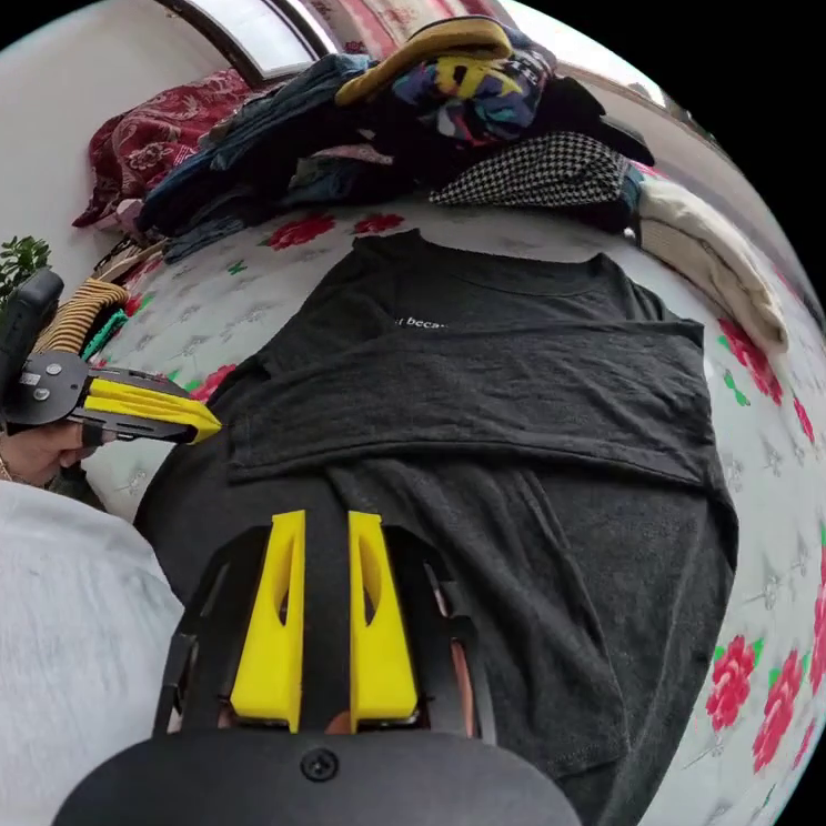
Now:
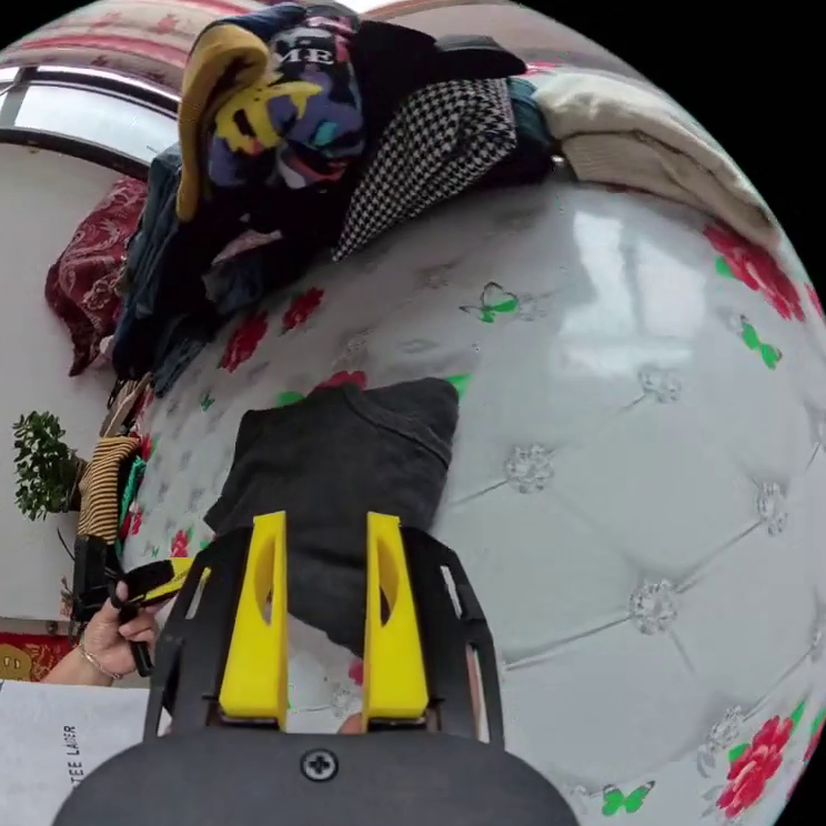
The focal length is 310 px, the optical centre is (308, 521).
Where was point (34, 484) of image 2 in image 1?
out of view
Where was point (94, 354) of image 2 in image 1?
[108, 213]
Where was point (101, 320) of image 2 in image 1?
[134, 181]
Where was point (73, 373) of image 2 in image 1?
[77, 224]
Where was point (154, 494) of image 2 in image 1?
[132, 343]
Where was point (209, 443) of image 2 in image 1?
[229, 298]
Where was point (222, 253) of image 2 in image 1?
[330, 150]
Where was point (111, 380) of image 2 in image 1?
[111, 243]
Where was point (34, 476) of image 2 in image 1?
out of view
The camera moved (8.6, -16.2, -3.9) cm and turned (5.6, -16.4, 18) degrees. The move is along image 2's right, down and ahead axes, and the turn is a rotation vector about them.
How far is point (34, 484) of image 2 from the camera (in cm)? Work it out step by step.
Same point in image 1: out of view, so can't triangulate
Depth by eye ≈ 103.5 cm
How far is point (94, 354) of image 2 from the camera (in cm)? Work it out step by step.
Same point in image 1: (108, 213)
Lens distortion: too large to triangulate
Depth by eye ≈ 131.6 cm
